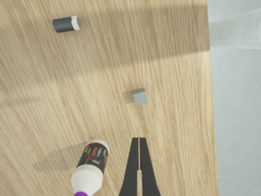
Depth of point (87,115) from the viewer?
(A) 0.886 metres
(B) 0.399 metres
(C) 0.595 metres
B
Less than 3 metres between the lens and point (249,142)?
(A) No
(B) Yes
B
Would the battery located at (67,24) be more than 0.4 metres from the camera in this shot?
(A) Yes
(B) No
B
what's the real distance the bottle located at (90,168) to the battery located at (67,24)
(A) 0.304 metres
(B) 0.631 metres
(C) 0.438 metres
(D) 0.910 metres
A
Point (230,95) from point (247,87), distance?
(A) 0.149 metres
(B) 0.069 metres
(C) 0.318 metres
A
For this image, determine the depth of point (230,80).
(A) 0.603 metres
(B) 2.847 metres
(C) 1.310 metres
C
